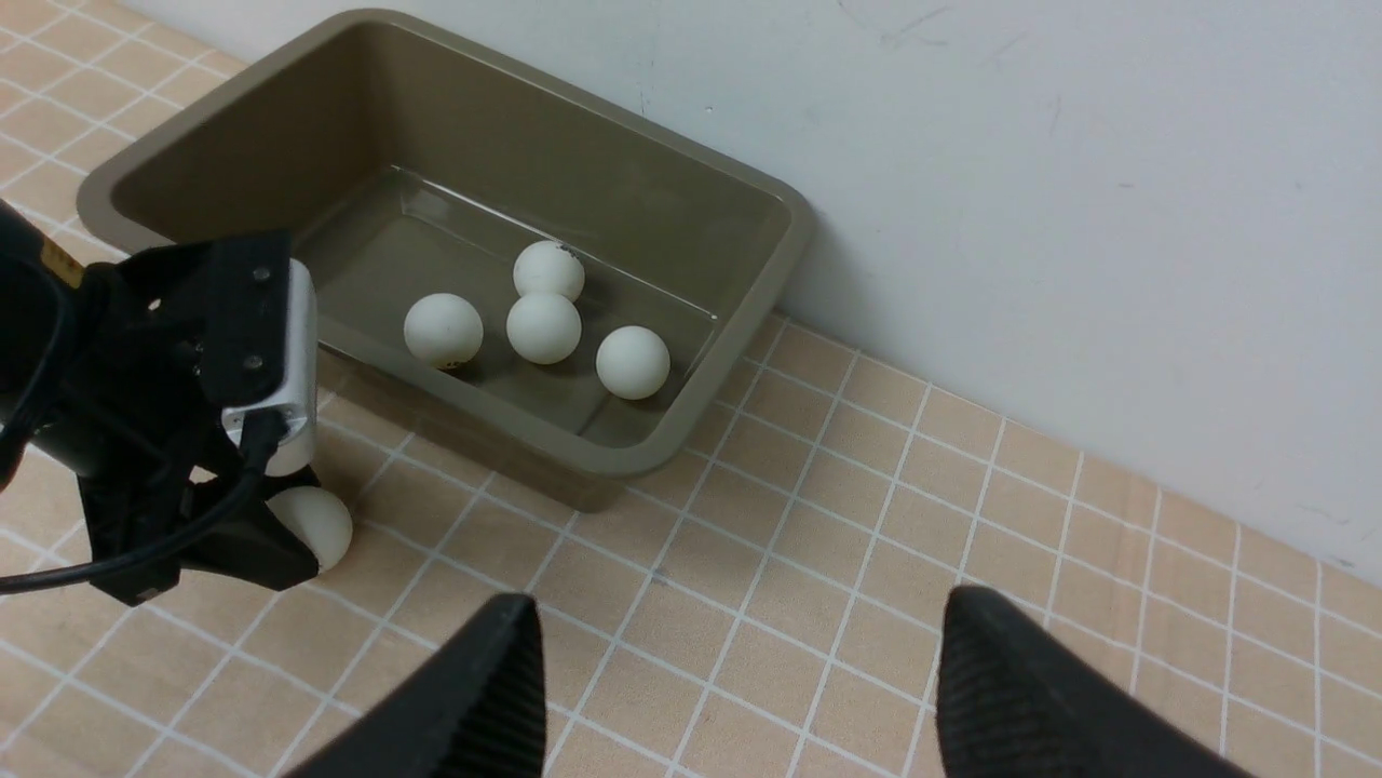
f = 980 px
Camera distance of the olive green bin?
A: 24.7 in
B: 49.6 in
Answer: A
